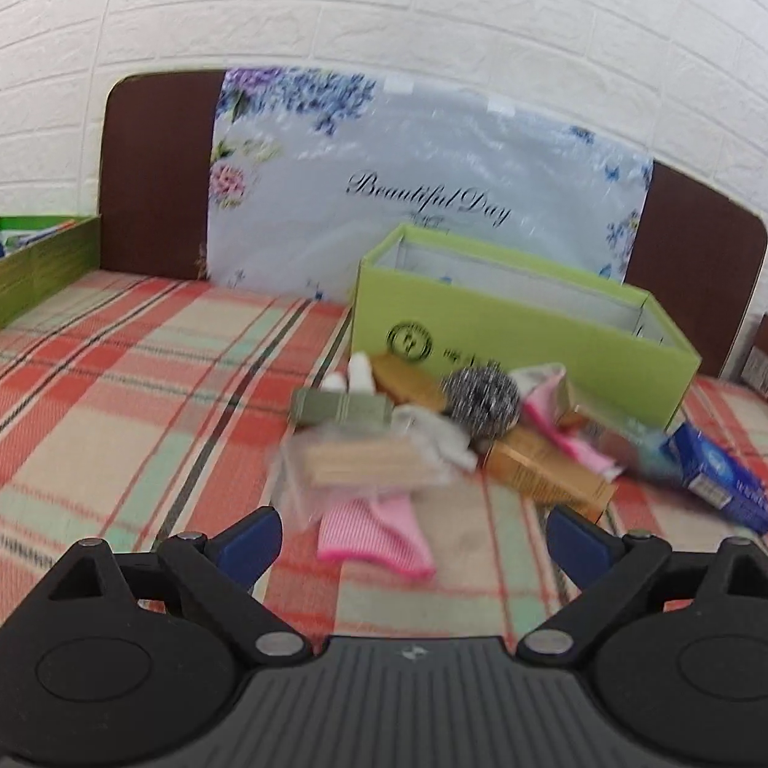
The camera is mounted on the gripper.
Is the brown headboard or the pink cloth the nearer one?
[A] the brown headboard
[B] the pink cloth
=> [B]
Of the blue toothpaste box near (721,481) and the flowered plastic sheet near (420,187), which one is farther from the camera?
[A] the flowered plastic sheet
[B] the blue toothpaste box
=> [A]
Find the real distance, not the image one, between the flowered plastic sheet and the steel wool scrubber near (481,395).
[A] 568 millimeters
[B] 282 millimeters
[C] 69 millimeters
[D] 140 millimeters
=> [B]
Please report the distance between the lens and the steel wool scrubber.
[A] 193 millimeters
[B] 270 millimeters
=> [B]
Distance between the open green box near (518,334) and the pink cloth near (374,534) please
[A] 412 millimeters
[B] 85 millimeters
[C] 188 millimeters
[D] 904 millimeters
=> [C]
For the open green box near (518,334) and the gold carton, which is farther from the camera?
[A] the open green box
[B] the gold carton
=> [A]
